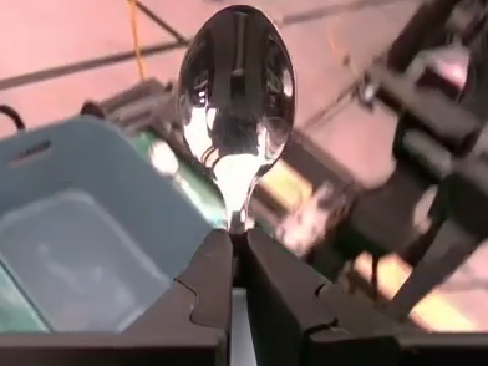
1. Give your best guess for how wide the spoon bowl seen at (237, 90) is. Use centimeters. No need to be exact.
Looks like 3cm.
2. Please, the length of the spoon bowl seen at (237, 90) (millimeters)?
I'd say 58mm.
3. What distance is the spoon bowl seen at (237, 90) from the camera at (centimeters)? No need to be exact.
Somewhere near 10cm.
